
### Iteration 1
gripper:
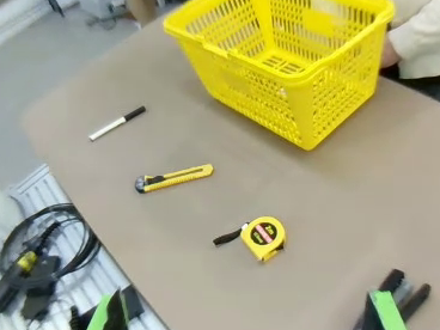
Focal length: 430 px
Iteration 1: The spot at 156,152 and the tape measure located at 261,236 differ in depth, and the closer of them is the tape measure located at 261,236.

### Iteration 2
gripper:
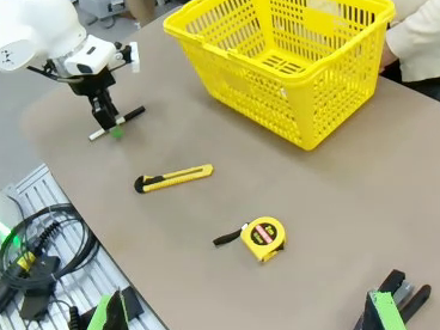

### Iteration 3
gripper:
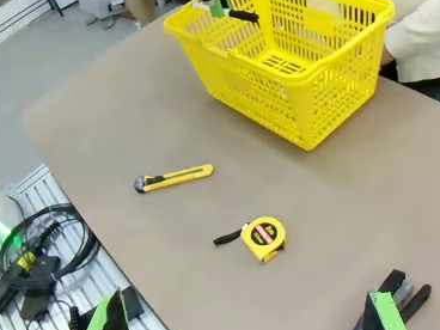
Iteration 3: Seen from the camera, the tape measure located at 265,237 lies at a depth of 0.610 m.

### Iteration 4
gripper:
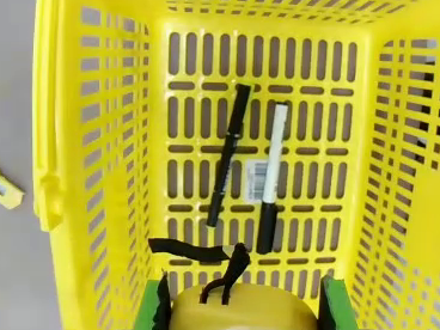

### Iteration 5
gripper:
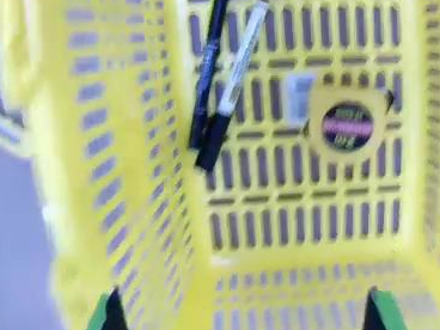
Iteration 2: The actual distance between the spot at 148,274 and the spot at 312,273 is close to 0.246 m.
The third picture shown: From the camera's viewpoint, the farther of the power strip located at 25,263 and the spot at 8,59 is the spot at 8,59.
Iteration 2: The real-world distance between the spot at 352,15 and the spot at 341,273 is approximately 0.442 m.
